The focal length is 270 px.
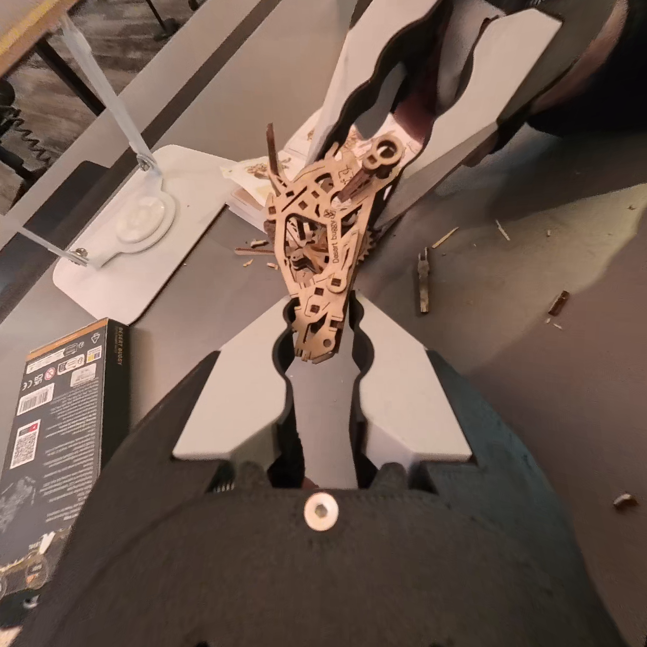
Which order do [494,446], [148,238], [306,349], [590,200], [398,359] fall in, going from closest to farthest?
[494,446], [398,359], [306,349], [590,200], [148,238]

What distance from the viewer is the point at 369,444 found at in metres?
0.070

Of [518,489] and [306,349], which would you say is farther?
[306,349]

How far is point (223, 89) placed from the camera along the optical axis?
0.383 meters

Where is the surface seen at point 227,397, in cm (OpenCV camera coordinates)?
(-2.7, 2.1, 7.6)

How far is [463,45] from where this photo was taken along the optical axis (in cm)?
13.9

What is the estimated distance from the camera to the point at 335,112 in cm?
12.7

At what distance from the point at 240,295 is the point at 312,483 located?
0.540 ft

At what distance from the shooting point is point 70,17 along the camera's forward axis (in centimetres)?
290.0

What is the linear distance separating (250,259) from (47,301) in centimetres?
25.8

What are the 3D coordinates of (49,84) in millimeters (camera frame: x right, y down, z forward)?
(-2458, -2141, 2434)

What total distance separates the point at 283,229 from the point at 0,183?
10.225 ft

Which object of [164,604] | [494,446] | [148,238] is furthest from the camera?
[148,238]

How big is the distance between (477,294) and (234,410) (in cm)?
19.0

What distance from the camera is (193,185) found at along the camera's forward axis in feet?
1.042

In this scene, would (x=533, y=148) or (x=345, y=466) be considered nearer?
(x=345, y=466)

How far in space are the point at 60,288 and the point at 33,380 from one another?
0.122 m

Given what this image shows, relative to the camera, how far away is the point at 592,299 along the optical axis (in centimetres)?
17.7

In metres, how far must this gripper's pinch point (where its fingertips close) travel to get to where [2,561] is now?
0.280

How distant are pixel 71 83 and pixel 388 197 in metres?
2.097

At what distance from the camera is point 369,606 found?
0.039 meters

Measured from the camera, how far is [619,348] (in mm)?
164

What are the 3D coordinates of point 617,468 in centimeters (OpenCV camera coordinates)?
(15.8, 7.8, 14.6)

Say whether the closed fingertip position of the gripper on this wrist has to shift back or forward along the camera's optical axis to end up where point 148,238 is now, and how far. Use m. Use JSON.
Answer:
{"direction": "forward", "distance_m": 0.145}

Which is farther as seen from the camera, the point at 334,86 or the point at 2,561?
the point at 2,561

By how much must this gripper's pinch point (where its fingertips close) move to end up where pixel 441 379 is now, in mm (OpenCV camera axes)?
(35, 33, -70)

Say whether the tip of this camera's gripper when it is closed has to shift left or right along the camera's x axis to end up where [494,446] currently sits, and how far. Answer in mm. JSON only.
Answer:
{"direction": "right", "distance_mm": 40}
